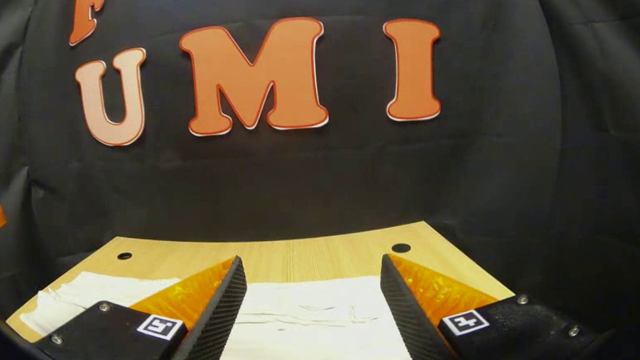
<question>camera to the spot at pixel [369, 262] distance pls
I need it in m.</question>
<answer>Approximately 0.663 m.</answer>
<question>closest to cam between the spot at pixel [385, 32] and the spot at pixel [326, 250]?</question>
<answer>The spot at pixel [385, 32].</answer>
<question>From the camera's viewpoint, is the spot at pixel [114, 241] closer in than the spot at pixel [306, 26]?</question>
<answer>No.</answer>
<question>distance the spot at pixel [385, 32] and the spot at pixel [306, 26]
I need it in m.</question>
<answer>Approximately 0.192 m.</answer>
